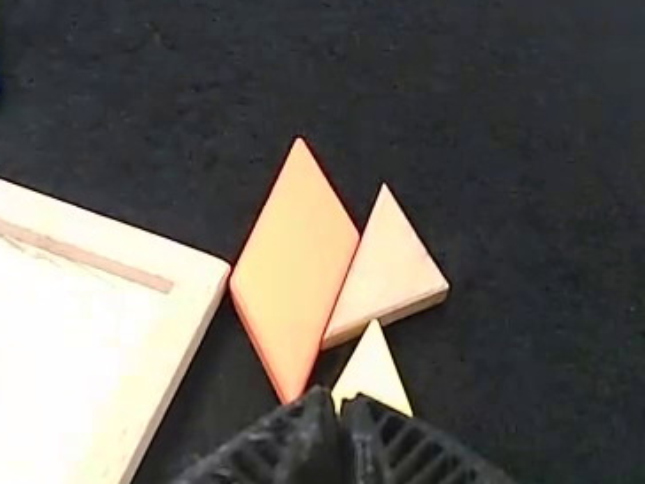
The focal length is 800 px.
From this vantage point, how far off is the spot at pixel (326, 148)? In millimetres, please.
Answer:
214 mm.
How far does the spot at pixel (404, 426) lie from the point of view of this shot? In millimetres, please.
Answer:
118 mm.
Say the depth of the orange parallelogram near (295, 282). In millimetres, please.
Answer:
187 mm.
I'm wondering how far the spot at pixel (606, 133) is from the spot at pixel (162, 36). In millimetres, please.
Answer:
128 mm.
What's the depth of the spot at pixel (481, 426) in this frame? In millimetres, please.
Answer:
180 mm.
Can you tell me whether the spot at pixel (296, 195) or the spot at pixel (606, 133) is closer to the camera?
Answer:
The spot at pixel (296, 195).
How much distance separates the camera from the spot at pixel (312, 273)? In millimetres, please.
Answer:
188 mm.
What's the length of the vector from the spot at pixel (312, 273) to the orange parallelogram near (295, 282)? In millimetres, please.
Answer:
5 mm.
